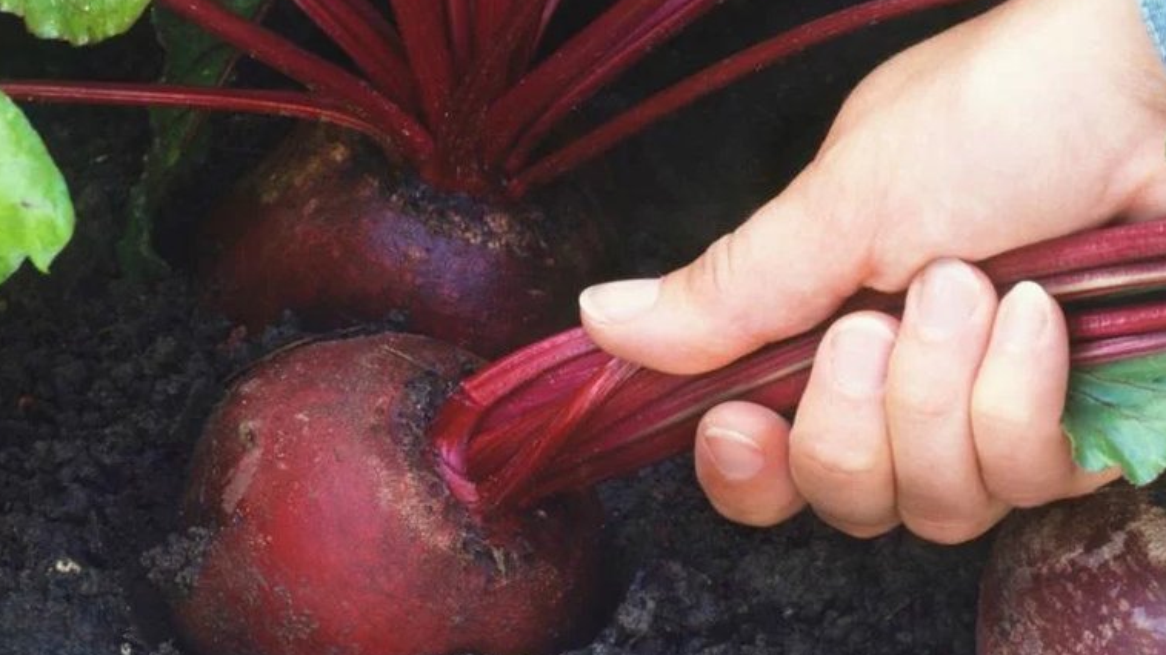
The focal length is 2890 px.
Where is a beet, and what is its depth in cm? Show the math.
Position in the image: (363, 538)
Edges: (189, 472), (596, 628)
Span in pixels = √((596 - 189)² + (628 - 472)²) = 436 px
True span ≈ 9.9 cm
Depth = focal length · true span / span in pixels = 2890 · 9.9 / 436 = 65.6 cm
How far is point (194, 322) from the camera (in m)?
0.729
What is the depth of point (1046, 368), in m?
0.562
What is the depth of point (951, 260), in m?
0.580
